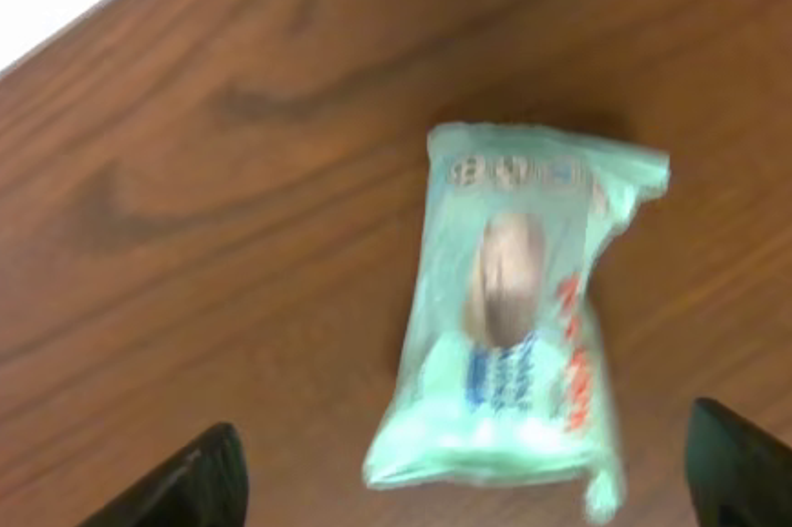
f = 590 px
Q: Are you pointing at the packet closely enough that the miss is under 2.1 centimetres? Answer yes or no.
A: no
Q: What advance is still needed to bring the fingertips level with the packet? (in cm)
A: about 6.4 centimetres
